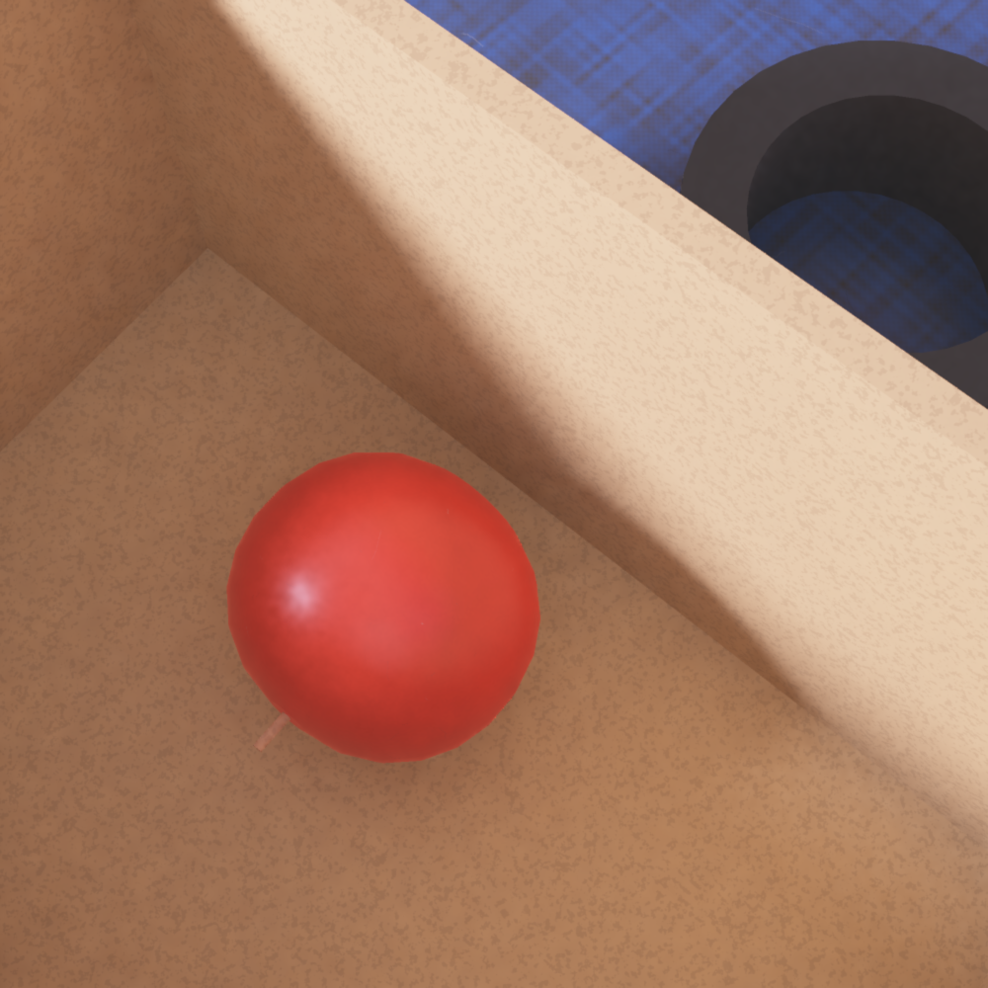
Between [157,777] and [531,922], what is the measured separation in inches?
3.97

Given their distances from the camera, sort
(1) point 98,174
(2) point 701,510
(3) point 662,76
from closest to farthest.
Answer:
(2) point 701,510 → (1) point 98,174 → (3) point 662,76

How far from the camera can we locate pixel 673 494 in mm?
374

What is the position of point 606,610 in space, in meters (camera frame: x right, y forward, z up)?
(0.029, 0.435, -0.031)

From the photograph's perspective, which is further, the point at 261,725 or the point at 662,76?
the point at 662,76

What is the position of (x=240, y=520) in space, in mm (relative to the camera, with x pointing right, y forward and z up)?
(-68, 444, -7)

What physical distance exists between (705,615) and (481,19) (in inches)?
8.00

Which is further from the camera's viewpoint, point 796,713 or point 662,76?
point 662,76

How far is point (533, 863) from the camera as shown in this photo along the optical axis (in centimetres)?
41.2

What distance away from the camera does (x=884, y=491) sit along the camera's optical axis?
301 millimetres

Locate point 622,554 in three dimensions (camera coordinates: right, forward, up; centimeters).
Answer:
(3.4, 43.0, -1.6)

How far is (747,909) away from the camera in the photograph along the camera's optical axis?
408 millimetres

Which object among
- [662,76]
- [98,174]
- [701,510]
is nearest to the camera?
[701,510]

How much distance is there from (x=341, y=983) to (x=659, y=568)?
0.421ft

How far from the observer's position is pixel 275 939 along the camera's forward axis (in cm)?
40.5

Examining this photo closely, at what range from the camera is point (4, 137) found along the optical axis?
36.4 cm

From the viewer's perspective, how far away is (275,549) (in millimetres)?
370

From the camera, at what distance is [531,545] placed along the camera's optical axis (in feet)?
1.448

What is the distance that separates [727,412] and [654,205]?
51 mm

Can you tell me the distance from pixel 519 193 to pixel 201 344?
0.176m

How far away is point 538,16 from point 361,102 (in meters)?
0.196

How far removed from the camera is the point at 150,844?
0.413 meters

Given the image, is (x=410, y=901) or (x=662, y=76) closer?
(x=410, y=901)
